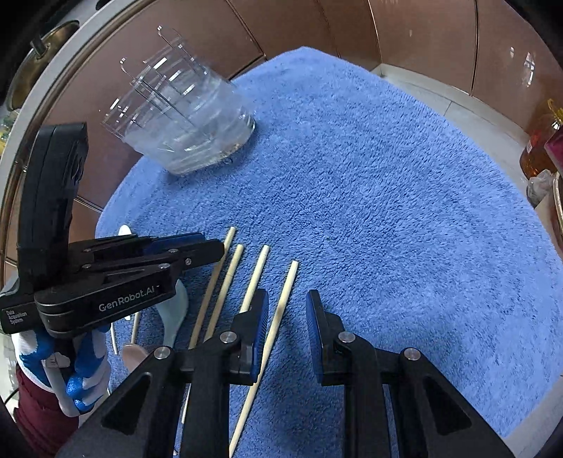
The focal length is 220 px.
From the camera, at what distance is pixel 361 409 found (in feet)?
0.14

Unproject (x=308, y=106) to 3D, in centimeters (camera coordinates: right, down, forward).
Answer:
(2.5, -14.7, 20.8)

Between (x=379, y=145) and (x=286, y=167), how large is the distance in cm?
8.5

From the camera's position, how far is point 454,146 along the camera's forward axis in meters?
0.13

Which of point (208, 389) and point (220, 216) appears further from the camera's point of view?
point (220, 216)

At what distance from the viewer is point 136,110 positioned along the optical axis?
6.06 inches

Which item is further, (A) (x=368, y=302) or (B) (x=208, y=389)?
(A) (x=368, y=302)

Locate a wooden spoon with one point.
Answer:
(133, 354)

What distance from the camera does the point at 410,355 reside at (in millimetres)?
60

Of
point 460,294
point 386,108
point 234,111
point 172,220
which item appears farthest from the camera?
point 172,220

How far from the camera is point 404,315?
0.11 meters

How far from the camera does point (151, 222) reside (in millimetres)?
247

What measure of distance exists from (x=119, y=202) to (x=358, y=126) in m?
0.42

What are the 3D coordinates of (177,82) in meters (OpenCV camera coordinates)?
(-0.095, -0.136, 0.133)

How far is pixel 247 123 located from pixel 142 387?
240 mm

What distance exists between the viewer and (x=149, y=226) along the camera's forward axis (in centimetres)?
24.7

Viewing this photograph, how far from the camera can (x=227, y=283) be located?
6.76 inches

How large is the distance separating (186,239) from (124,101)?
0.17 metres
